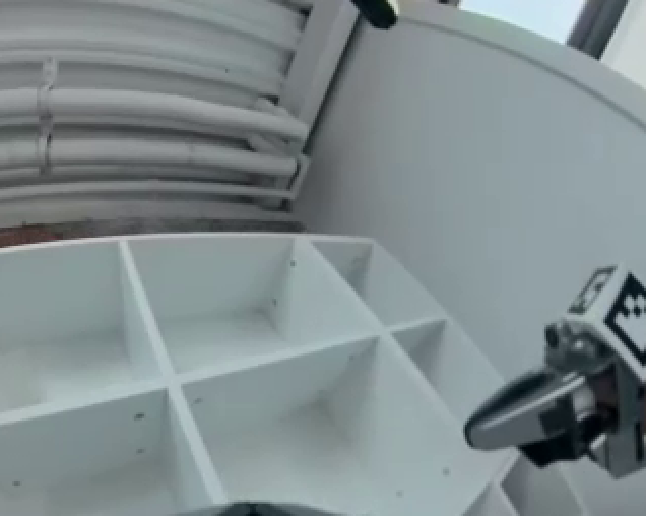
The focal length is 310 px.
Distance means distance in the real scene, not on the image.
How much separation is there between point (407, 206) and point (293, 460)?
0.998m

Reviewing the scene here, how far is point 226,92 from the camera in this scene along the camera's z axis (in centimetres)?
141.3

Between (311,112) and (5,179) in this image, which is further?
(311,112)

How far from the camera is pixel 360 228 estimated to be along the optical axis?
139.0 cm

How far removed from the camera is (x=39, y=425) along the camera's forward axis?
0.643 ft

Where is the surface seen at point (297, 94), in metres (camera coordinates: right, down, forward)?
(-0.090, -0.779, 1.475)

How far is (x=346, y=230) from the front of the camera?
56.96 inches

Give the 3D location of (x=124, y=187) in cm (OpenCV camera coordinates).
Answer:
(-68.0, -29.2, 98.1)

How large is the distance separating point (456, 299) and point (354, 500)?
766mm

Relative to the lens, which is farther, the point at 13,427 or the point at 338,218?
the point at 338,218

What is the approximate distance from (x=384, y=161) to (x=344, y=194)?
238 millimetres

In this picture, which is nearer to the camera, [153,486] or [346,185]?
[153,486]

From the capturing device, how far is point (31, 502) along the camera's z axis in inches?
8.74

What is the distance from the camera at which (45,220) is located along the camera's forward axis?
853 millimetres

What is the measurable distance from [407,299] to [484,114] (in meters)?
0.689

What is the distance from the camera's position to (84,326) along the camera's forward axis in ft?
1.622

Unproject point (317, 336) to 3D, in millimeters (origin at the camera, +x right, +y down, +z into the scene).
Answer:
(-8, 175, 692)

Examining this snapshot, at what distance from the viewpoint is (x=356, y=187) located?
1.412m

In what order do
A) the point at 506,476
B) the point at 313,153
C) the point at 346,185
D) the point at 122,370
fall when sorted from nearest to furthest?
the point at 122,370 < the point at 506,476 < the point at 346,185 < the point at 313,153

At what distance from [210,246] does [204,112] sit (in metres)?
0.651

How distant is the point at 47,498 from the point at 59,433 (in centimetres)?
20.0

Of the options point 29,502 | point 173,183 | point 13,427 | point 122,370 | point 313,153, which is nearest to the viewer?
point 13,427

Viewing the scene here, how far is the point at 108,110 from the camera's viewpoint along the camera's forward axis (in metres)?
0.801
